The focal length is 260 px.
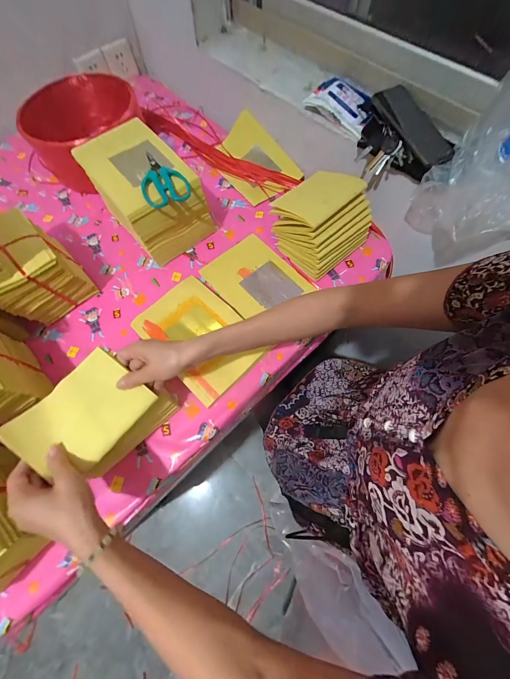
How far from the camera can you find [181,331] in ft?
1.639

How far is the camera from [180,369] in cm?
35.4

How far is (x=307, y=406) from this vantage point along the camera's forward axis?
2.142ft

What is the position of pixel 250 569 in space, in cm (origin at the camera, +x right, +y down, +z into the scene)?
(-1.8, 85.8, 97.2)

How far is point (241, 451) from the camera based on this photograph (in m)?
1.150

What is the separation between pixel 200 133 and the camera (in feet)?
2.474

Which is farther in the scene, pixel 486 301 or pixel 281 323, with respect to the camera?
pixel 281 323

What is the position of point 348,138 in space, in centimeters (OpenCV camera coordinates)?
(18.7, -40.4, 52.4)

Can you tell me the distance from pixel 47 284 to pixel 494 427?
0.625m

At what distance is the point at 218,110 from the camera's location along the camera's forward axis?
0.885 metres

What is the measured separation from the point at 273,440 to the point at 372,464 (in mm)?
377

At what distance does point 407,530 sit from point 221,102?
44.08 inches

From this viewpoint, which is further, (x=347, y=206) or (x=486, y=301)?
(x=347, y=206)

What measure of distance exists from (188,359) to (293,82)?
28.14 inches

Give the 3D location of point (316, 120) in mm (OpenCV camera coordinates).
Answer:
(129, -461, 550)

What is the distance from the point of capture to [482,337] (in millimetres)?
237

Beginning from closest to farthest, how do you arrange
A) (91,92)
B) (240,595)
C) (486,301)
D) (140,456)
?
(486,301), (140,456), (91,92), (240,595)

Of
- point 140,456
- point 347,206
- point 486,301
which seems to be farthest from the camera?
point 347,206

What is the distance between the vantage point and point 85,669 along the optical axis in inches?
34.63

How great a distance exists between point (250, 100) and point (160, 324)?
675 millimetres

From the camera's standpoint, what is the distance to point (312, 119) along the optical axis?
0.554 m

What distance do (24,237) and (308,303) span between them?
0.504m

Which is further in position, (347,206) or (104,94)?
(104,94)
